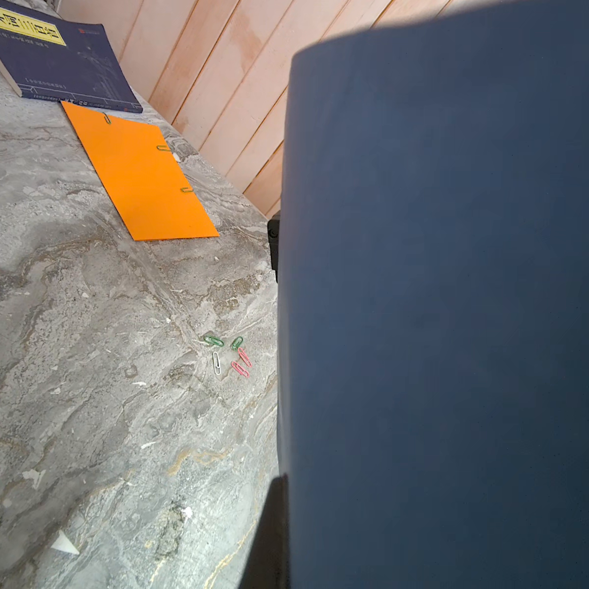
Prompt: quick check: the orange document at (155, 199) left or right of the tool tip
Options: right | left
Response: left

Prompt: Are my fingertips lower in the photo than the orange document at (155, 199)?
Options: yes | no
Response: yes

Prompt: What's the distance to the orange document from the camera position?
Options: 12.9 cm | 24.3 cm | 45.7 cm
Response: 45.7 cm

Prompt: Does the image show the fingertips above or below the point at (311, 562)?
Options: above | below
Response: above

